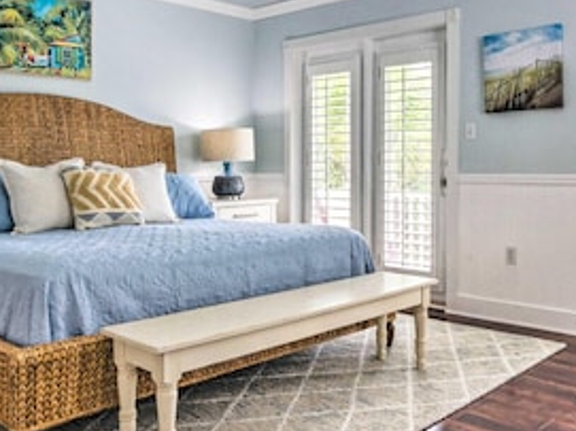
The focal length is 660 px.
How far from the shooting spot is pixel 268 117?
18.9 feet

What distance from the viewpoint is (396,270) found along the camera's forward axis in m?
5.01

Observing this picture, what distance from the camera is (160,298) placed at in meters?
2.67

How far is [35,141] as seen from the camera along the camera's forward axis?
14.6 feet

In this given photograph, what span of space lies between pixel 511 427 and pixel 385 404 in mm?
530

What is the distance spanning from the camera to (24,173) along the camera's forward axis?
3755 mm

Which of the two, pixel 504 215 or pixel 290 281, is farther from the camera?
pixel 504 215

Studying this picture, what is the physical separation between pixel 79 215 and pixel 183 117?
186 cm

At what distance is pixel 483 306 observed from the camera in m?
4.36

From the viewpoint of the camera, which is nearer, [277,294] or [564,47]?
[277,294]

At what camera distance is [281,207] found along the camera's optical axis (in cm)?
571

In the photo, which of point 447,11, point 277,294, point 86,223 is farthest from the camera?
point 447,11

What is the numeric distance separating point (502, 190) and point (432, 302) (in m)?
1.05

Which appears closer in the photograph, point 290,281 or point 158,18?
point 290,281

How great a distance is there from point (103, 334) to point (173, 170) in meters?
2.86

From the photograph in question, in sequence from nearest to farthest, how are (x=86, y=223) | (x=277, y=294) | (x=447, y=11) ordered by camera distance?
1. (x=277, y=294)
2. (x=86, y=223)
3. (x=447, y=11)

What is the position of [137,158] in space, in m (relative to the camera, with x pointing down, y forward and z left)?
(-0.44, 4.96, 1.11)

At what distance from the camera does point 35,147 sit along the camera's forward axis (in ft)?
14.6

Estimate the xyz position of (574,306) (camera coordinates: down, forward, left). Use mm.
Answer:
(549, 3892, -1744)

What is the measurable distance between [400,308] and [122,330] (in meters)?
1.37

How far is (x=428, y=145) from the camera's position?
4.70 metres

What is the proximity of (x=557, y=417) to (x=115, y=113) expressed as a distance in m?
3.58

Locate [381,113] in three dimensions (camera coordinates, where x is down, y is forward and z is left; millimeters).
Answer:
(-795, 4992, -732)
